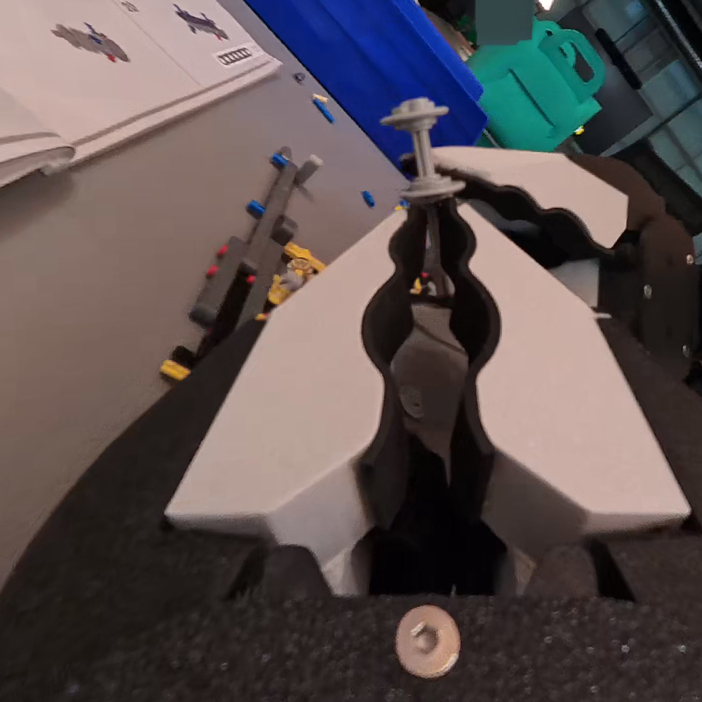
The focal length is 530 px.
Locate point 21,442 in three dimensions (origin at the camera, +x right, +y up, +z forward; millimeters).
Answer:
(-80, -20, 153)

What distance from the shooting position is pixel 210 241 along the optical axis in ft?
0.807

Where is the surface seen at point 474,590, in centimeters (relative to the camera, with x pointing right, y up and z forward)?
(5.2, -9.3, 22.3)

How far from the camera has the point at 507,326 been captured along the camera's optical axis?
91 mm

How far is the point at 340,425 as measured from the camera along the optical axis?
0.079m

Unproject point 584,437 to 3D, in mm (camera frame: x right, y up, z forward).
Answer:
(33, -12, 72)

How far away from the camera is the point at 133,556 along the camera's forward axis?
0.227 feet

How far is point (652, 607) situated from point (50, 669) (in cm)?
6.0

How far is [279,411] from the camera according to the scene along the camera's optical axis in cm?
8.3

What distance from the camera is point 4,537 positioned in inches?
5.58

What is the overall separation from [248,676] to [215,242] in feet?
0.707

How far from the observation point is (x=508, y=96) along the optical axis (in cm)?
122.5

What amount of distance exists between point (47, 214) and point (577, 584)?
19.8cm

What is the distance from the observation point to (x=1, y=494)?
14.5cm

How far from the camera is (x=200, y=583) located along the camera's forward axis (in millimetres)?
66
